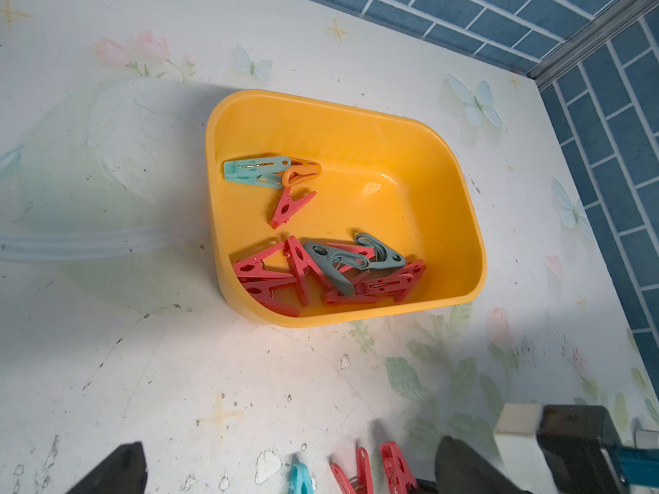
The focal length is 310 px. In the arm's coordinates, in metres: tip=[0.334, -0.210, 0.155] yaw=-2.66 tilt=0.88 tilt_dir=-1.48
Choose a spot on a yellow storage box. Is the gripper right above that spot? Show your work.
Yellow storage box: pixel (335, 120)
Going straight down, the gripper lands at: (203, 409)
Gap right in the picture ≈ 0.086 m
Gap up in the picture ≈ 0.221 m
Picture right, in the arm's axes = (cos(yaw), sin(yaw)) = (cos(-2.66), sin(-2.66)) = (-0.886, -0.463)
Picture up, in the arm's axes = (-sin(yaw), cos(yaw)) = (0.463, -0.886)
Move = gap right × picture right + gap up × picture up = 0.086 × (-0.886, -0.463) + 0.221 × (0.463, -0.886) = (0.026, -0.236) m
Goal = tip + move = (0.334, -0.210) + (0.026, -0.236) = (0.360, -0.446) m
Length of the move = √(0.026² + (-0.236)²) = 0.237 m
Lined up (within 0.02 m)? 0.237 ≥ 0.02, so no
